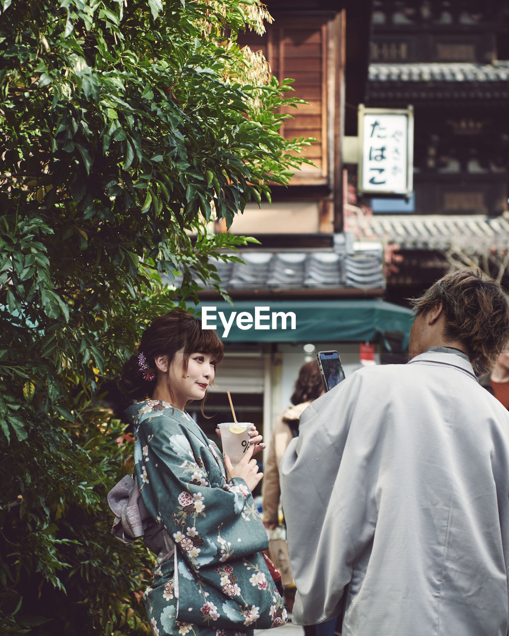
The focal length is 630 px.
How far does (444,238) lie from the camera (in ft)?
47.1

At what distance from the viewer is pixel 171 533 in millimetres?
2166

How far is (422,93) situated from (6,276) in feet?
50.6

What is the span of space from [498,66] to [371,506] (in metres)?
17.3

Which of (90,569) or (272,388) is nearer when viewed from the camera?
(90,569)

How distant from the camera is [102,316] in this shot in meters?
2.70

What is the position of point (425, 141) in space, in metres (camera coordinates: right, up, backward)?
(4.36, 4.49, -16.14)

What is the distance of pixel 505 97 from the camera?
609 inches

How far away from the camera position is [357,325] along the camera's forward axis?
6105mm

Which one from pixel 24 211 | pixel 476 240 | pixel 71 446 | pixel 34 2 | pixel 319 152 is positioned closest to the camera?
pixel 34 2

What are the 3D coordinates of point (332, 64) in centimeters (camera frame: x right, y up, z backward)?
(98, 319, -795)

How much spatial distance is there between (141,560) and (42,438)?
1.16 m

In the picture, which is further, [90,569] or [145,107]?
[90,569]

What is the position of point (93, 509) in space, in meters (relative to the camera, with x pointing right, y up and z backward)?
(-0.81, -0.96, -3.16)

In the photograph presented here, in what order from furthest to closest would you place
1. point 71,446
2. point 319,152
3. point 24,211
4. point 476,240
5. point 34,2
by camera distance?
1. point 476,240
2. point 319,152
3. point 71,446
4. point 24,211
5. point 34,2

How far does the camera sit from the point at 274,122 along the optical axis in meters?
3.07

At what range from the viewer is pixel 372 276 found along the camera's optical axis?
6.85m

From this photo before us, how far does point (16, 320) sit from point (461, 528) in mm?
1705

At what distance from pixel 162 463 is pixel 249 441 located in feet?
1.31

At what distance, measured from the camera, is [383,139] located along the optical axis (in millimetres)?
8992

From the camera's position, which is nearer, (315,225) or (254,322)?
(254,322)

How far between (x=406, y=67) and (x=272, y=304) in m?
13.2

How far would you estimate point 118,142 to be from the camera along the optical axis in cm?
229
